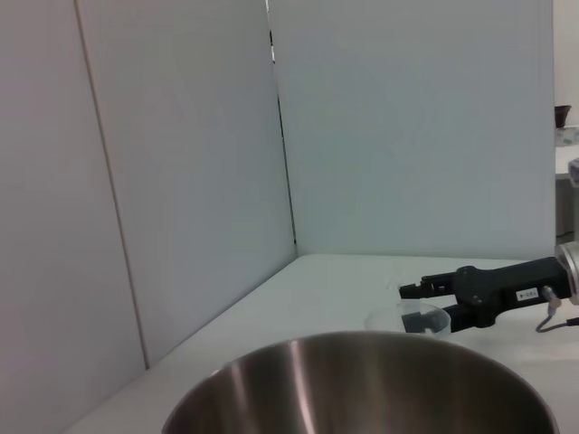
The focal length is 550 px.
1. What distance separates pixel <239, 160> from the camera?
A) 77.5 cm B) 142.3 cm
A) 77.5 cm
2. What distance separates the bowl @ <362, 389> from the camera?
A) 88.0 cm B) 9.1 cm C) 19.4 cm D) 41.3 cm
D) 41.3 cm
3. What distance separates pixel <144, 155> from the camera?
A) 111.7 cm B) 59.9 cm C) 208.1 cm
B) 59.9 cm
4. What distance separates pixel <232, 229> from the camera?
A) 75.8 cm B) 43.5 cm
A) 75.8 cm
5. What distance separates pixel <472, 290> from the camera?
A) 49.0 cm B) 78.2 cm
A) 49.0 cm
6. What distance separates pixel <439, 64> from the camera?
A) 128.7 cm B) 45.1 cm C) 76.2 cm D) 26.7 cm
C) 76.2 cm
